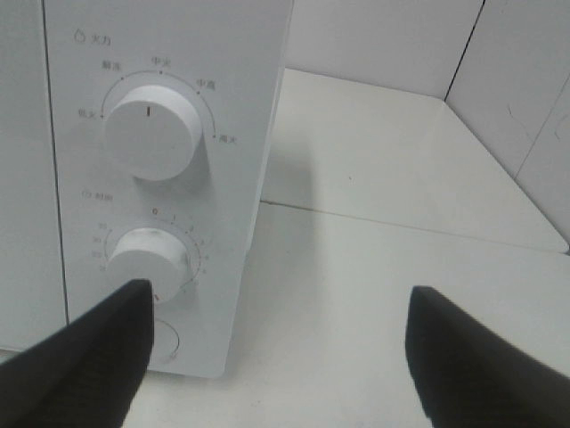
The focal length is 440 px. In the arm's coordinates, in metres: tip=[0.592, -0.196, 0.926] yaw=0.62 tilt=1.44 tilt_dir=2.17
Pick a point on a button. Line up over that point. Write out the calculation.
Button: pixel (162, 341)
Going straight down, the gripper lands: below the picture
Error right in the picture ≈ -0.044 m
Error up in the picture ≈ 0.097 m
Picture right, in the arm's axes = (cos(yaw), sin(yaw)) = (cos(0.62), sin(0.62)) = (0.814, 0.581)
Picture up, in the arm's axes = (-sin(yaw), cos(yaw)) = (-0.581, 0.814)
Move = error right × picture right + error up × picture up = -0.044 × (0.814, 0.581) + 0.097 × (-0.581, 0.814) = (-0.092, 0.053) m
Goal = tip + move = (0.592, -0.196) + (-0.092, 0.053) = (0.500, -0.143) m
Length of the move = √((-0.092)² + 0.053²) = 0.106 m
Lined up already (within 0.02 m)? 0.106 ≥ 0.02, so no
